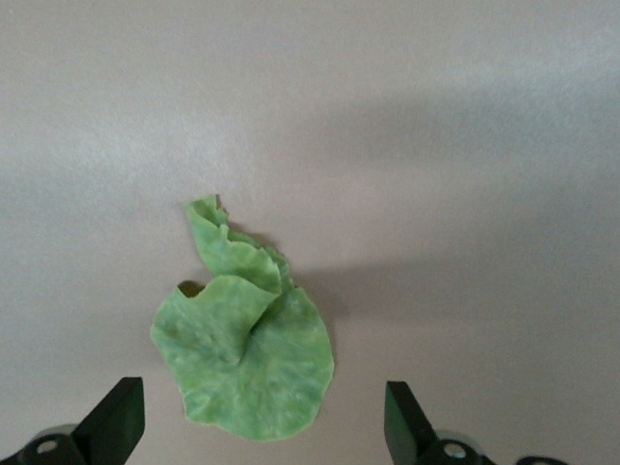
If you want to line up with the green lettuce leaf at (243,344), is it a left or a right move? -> left
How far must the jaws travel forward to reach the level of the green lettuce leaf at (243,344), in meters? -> about 0.073m
